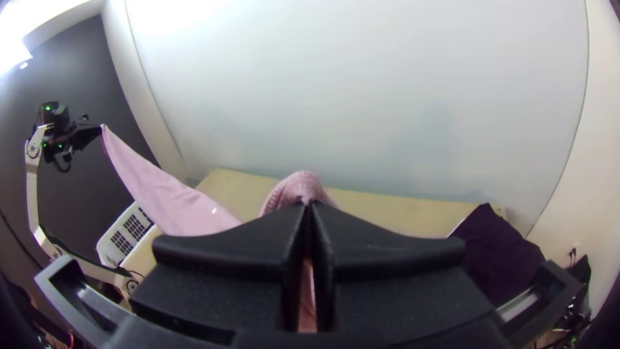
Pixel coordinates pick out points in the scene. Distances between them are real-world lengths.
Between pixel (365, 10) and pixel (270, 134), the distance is 53.0 cm.
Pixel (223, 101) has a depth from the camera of 81.4 cm.
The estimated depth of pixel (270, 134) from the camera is 80.3 cm.
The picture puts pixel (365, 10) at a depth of 44.8 cm.
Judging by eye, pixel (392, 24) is 44.1 cm from the camera.
